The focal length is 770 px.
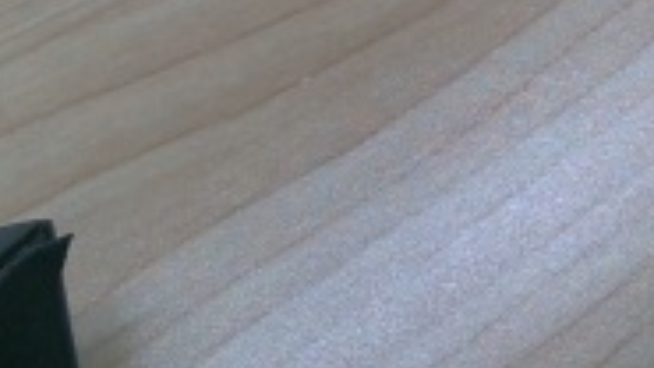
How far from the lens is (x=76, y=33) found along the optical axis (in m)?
0.124

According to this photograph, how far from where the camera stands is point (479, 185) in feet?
0.352

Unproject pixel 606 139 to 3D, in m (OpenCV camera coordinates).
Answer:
(0.041, -0.006, 0.110)

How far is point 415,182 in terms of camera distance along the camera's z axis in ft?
0.356

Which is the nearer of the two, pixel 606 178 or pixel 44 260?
pixel 44 260

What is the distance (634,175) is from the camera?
0.107 meters

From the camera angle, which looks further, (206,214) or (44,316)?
(206,214)

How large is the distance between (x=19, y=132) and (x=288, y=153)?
0.039 metres

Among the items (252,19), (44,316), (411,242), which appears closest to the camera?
(44,316)

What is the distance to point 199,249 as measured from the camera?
0.346 ft

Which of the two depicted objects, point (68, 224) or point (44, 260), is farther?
point (68, 224)

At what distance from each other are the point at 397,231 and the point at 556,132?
2.8 centimetres

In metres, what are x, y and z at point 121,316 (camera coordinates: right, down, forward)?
(-0.027, 0.017, 0.101)

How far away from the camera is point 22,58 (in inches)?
4.83

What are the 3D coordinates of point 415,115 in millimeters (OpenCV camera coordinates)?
(13, -10, 114)

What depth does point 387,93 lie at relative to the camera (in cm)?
11.6

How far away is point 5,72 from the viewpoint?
0.122 meters

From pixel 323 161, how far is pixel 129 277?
3.1cm

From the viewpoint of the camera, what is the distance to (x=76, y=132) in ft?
0.379

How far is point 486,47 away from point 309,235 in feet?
0.135

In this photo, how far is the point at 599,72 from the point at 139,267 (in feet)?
0.239

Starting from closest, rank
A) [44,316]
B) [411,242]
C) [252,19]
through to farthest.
[44,316], [411,242], [252,19]
